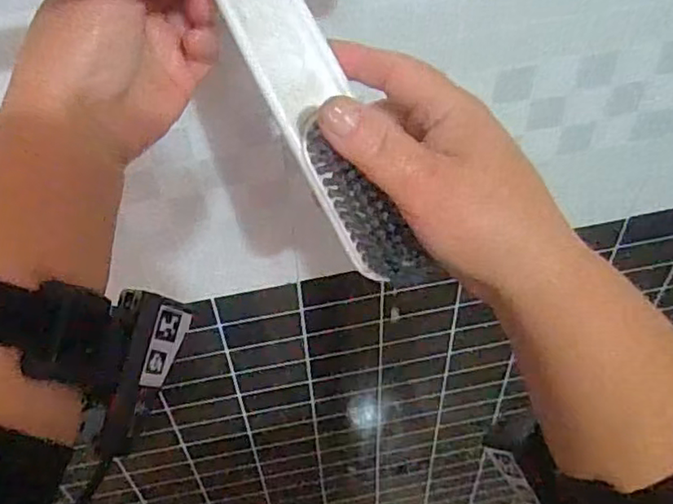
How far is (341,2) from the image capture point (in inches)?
14.34

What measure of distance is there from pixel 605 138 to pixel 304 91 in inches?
12.71

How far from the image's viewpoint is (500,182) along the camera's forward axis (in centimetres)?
24.6

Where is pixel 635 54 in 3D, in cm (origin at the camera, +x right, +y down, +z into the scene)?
(20.9, -13.9, 44.8)

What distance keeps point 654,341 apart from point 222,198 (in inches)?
11.76

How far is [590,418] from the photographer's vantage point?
9.76 inches

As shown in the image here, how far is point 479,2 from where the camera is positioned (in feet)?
1.27

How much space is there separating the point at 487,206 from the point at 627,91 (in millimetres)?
296

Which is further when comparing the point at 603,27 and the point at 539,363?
the point at 603,27

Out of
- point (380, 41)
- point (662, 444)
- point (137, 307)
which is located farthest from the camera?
point (380, 41)

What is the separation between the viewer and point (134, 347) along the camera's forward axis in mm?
265

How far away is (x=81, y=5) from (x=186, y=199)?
21.8 cm

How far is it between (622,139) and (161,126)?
0.38 metres

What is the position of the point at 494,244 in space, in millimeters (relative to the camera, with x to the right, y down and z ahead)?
(61, -3, 249)

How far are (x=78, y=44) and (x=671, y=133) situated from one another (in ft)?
1.53

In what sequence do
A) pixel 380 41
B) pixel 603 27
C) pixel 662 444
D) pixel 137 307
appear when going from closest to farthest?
pixel 662 444
pixel 137 307
pixel 380 41
pixel 603 27

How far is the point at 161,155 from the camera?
420mm

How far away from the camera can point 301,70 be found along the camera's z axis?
272 mm

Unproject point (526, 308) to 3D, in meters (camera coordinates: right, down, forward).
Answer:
(0.073, 0.022, 0.252)

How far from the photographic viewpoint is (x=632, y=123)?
50.0 cm

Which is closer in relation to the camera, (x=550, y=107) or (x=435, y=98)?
(x=435, y=98)

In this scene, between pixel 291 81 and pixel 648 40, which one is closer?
pixel 291 81

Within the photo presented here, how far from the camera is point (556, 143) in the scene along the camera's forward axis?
49.0 centimetres
